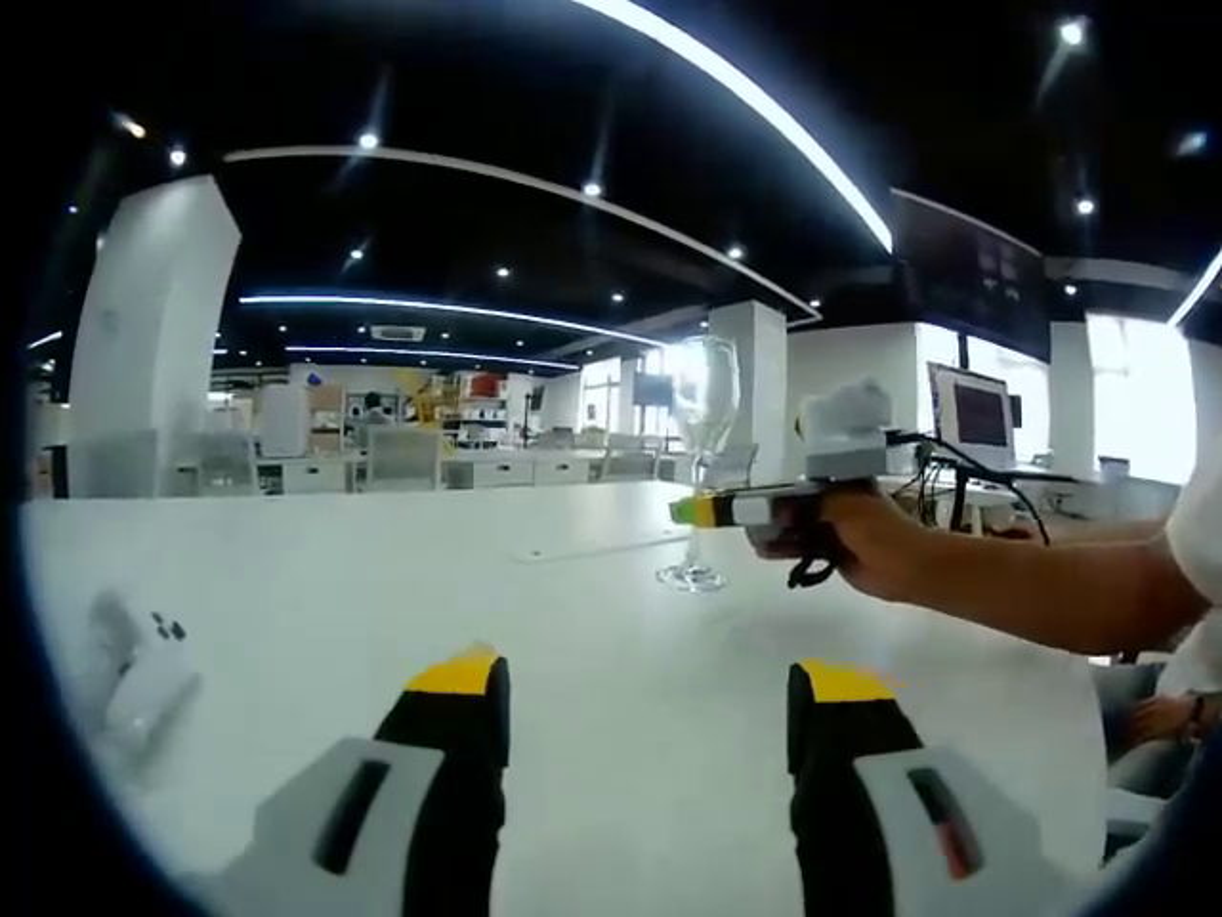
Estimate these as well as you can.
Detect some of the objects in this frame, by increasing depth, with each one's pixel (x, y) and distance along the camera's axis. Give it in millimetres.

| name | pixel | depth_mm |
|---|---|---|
| white plastic device | [842, 430] | 274 |
| clear wine glass | [703, 371] | 340 |
| white cabinet | [308, 476] | 1483 |
| office chair | [400, 459] | 1750 |
| white cabinet | [505, 472] | 2169 |
| white cabinet | [568, 470] | 2358 |

